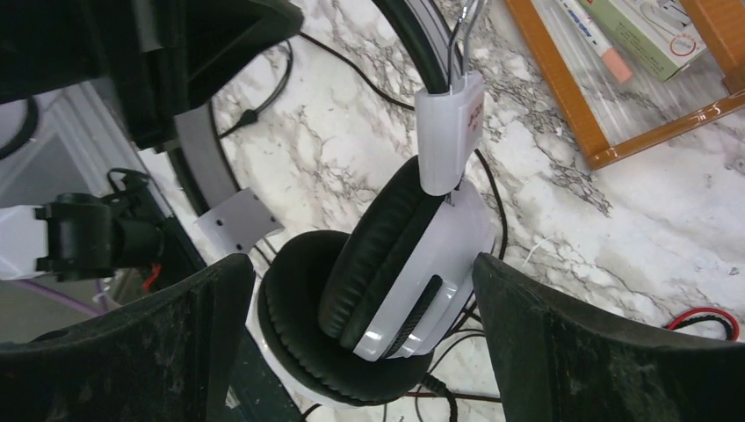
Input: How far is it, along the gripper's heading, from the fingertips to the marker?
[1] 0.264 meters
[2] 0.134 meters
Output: 1
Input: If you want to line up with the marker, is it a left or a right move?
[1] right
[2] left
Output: 1
